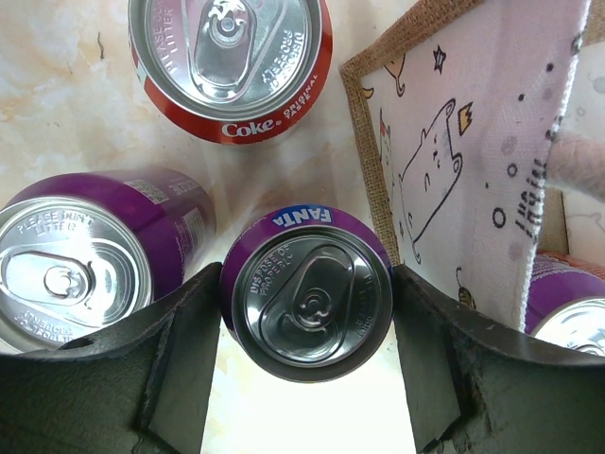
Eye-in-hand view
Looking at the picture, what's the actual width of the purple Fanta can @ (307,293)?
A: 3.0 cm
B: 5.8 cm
B
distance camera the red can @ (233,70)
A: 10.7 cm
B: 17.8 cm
A
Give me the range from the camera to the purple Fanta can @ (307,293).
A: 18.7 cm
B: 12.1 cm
B
